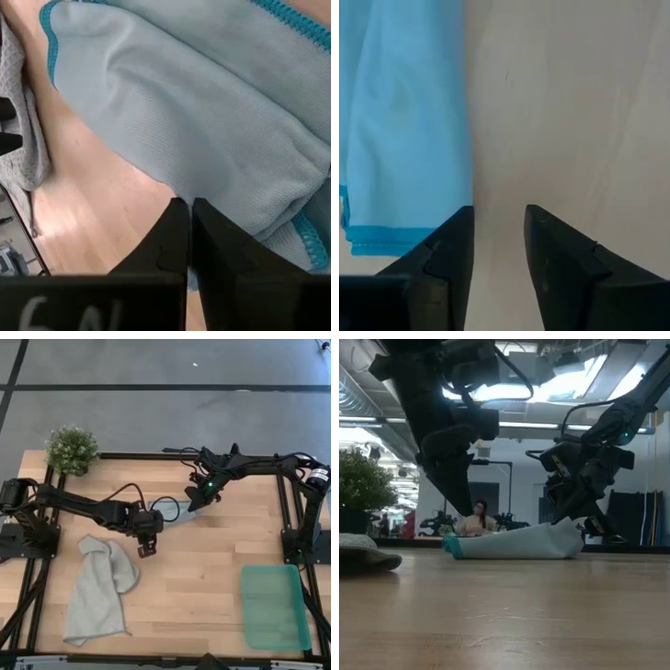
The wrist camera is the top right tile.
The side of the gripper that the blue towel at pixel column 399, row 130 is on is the left.
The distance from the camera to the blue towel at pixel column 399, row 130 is 167 mm.
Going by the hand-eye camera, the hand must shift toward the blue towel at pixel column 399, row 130 up.
